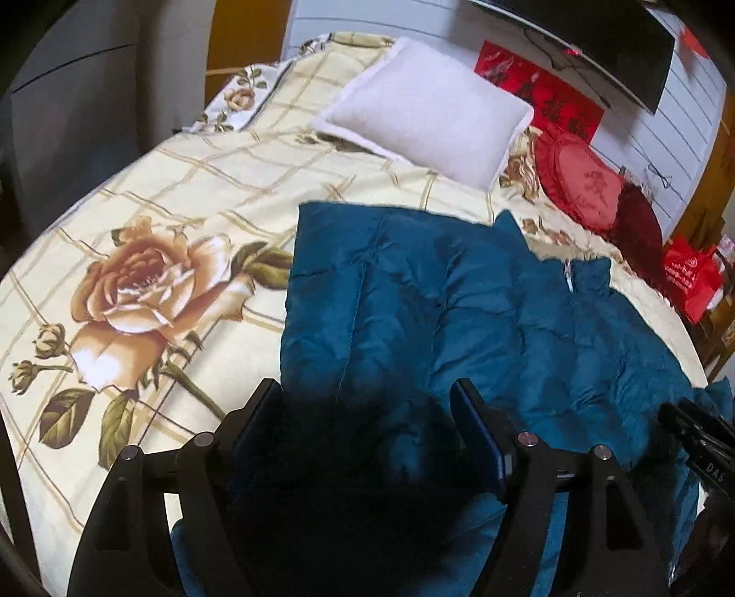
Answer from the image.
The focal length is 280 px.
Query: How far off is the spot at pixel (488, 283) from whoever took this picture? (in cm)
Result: 18.8 centimeters
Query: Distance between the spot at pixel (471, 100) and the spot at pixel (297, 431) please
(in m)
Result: 0.651 meters
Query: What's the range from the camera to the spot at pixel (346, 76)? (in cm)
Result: 49.4 centimeters
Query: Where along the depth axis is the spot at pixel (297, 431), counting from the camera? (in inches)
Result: 4.5 inches
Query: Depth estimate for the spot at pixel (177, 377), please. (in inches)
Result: 5.4 inches
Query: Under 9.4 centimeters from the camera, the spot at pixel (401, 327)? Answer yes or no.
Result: no
